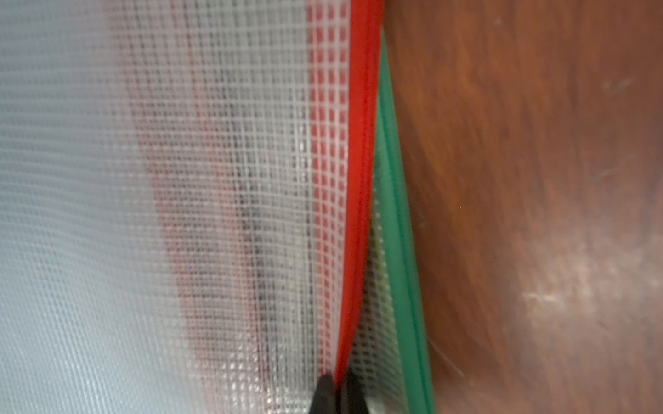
Less than 100 mm between the lens and the document bag at (362, 165)? True or false?

True

distance from camera to point (514, 327)? Use mm.

Approx. 75 mm

quick q: point (276, 179) under 40 mm from the cam? True or false?

False

